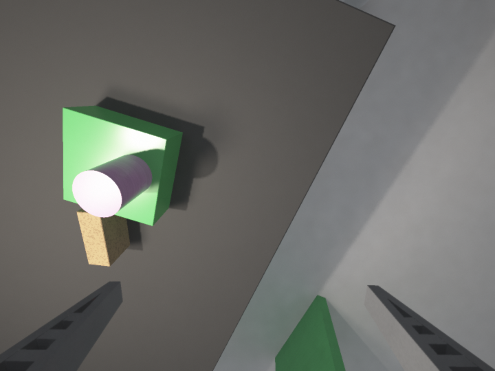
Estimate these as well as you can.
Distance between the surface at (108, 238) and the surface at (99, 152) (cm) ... 12.7 cm
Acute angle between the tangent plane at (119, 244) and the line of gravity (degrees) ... 0°
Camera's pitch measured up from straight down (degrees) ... 22°
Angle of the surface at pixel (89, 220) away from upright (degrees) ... 90°
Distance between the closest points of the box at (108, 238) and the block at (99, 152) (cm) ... 0.5 cm
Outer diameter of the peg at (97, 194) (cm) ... 4.9 cm
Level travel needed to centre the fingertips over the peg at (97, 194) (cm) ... 15.5 cm
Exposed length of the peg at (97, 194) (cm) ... 6.3 cm
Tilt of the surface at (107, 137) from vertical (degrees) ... 90°
